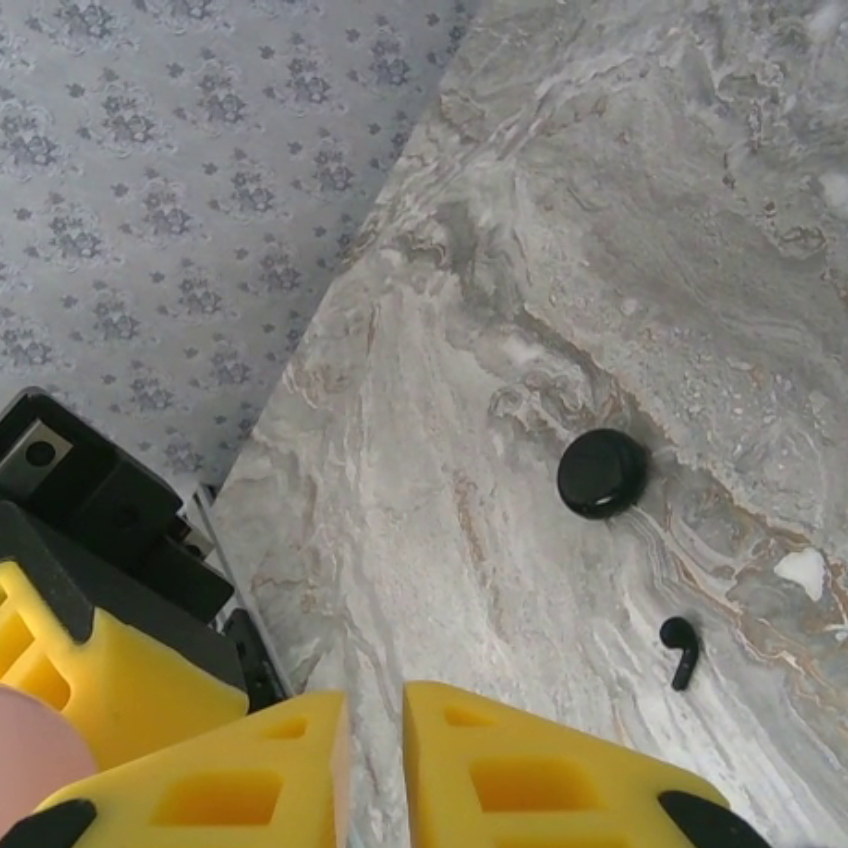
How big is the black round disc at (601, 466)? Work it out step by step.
True size ~ 4.7 cm
Endpoints: (601, 429), (601, 518)
Size in pixels = 518 - 429 = 89 px
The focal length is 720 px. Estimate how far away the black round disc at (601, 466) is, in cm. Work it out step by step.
Depth = focal length * true size / size in pixels = 720 * 4.7 / 89 = 38.0 cm
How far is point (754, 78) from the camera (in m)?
0.40
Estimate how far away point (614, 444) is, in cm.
37.5
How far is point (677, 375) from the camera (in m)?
0.38
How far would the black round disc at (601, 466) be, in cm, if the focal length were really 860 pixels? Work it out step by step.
Depth = focal length * true size / size in pixels = 860 * 4.7 / 89 = 45.4 cm
